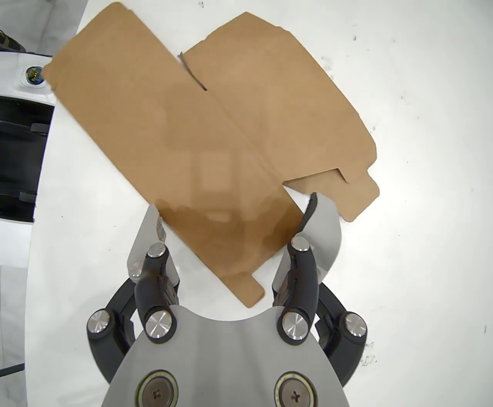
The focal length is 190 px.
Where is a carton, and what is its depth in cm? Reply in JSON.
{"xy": [192, 135], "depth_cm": 13.1}
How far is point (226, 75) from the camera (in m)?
0.131
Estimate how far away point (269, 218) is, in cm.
13.0
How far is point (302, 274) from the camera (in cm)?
7.6
